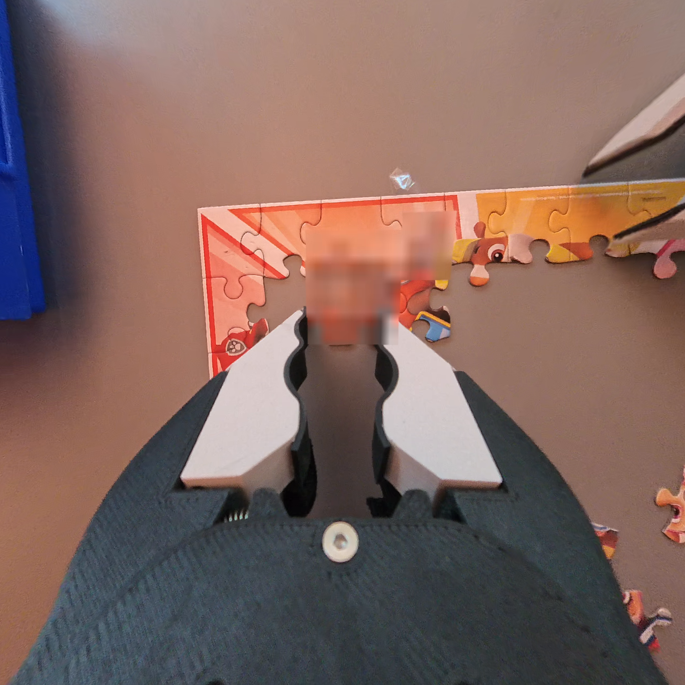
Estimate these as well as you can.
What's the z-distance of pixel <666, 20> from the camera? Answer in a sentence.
The z-distance from the camera to pixel <666, 20> is 15.1 centimetres.
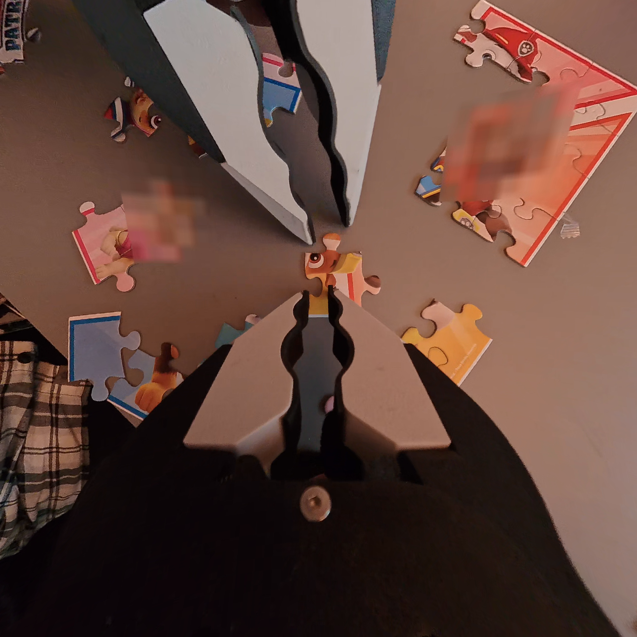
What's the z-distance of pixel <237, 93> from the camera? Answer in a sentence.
The z-distance from the camera to pixel <237, 93> is 9.0 centimetres.
